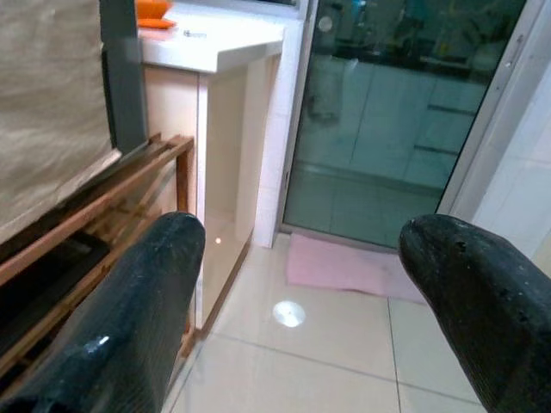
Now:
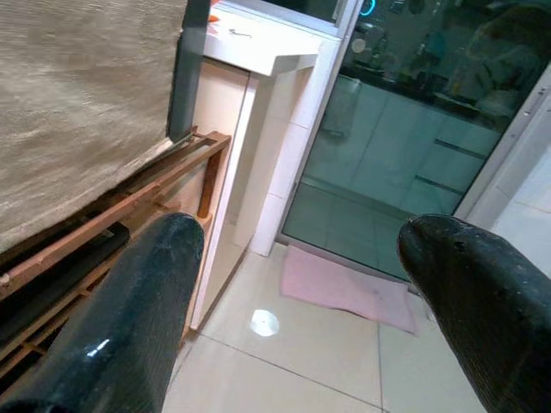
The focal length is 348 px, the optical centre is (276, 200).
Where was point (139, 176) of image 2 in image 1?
[93, 191]
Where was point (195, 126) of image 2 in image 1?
[157, 133]
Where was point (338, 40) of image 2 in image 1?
[301, 22]
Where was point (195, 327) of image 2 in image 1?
[200, 326]
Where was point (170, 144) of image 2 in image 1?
[119, 155]
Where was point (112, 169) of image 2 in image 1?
[50, 189]
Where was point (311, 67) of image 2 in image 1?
[278, 54]
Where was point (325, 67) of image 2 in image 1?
[293, 51]
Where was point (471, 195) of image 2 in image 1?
[466, 157]
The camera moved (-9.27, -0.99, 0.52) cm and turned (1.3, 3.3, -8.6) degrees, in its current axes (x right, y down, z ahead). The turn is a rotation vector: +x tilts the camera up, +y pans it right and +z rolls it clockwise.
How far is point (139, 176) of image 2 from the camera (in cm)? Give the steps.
In image 1: (93, 191)
Lens distortion: small
Corrected for the turn = (93, 191) rotated by (-1.3, -3.3, 8.6) degrees = (70, 169)
Shift in x = 70 - 139 = -69 px
Pixels from centre = 70 - 276 = -206 px
Depth = (focal length * move right - pixels from centre * move ahead) / shift = (348 * (-9.27) - (-206) * 0.52) / (-69) = (-3225.96 - (-107.12)) / (-69) = -3118.84 / (-69) = 45.2 cm
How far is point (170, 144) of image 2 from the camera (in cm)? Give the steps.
In image 1: (119, 155)
Lens distortion: small
Corrected for the turn = (119, 155) rotated by (-1.3, -3.3, 8.6) degrees = (103, 137)
Shift in x = 103 - 170 = -67 px
Pixels from centre = 103 - 276 = -173 px
Depth = (focal length * move right - pixels from centre * move ahead) / shift = (348 * (-9.27) - (-173) * 0.52) / (-67) = (-3225.96 - (-89.96)) / (-67) = -3136 / (-67) = 46.8 cm
